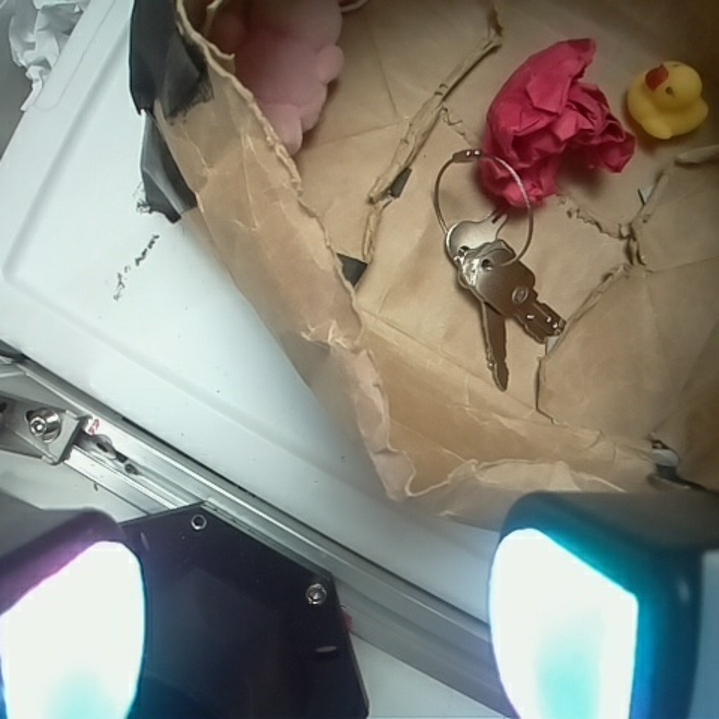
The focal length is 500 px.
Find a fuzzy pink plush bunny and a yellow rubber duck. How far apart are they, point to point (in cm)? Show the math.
Fuzzy pink plush bunny: at (282, 41), depth ≈ 18.5 cm
Yellow rubber duck: at (665, 101), depth ≈ 18.2 cm
Difference across the image ≈ 15.4 cm
Depth difference = 18.5 - 18.2 = 0.3 cm
Distance = √(difference across the image² + depth difference²) = √(15.4² + 0.3²) = 15.4 cm
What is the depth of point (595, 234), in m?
0.209
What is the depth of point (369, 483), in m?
0.217
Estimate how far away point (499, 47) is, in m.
0.206
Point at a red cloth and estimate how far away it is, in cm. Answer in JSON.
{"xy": [548, 116], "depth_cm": 16.7}
